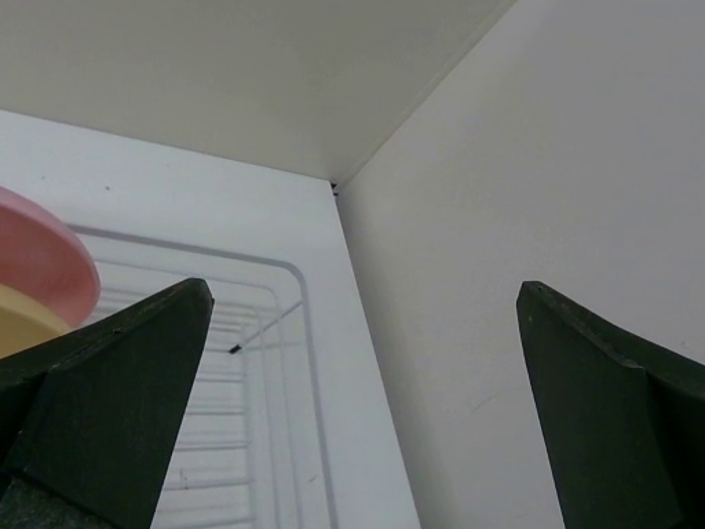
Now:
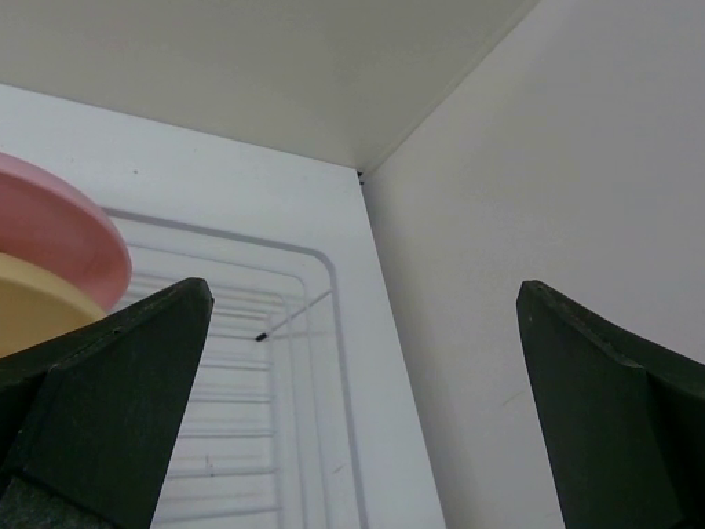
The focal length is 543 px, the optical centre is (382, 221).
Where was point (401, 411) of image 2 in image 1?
[375, 419]
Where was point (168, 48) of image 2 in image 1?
[137, 66]
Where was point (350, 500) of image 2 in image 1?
[325, 509]
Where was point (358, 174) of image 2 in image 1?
[332, 185]
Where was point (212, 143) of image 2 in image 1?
[184, 159]
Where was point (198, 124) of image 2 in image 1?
[170, 140]
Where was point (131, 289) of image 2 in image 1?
[100, 305]
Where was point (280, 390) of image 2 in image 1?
[253, 402]
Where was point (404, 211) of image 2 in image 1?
[376, 222]
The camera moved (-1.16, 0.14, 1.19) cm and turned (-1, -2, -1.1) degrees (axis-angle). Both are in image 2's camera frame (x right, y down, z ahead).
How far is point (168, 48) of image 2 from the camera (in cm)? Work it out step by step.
Same point in image 1: (137, 66)
Lens distortion: small
With the camera's turn undone = (137, 66) rotated by (1, 2, 1.1) degrees = (161, 54)
Disparity in x = 161 - 168 = -7 px, too small to triangulate
Depth by eye ≈ 51.0 cm
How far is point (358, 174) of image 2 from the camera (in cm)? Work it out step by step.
Same point in image 1: (332, 185)
Lens distortion: small
With the camera's turn undone = (332, 185) rotated by (1, 2, 1.1) degrees = (352, 175)
Disparity in x = 352 - 358 = -6 px, too small to triangulate
Depth by eye ≈ 75.4 cm
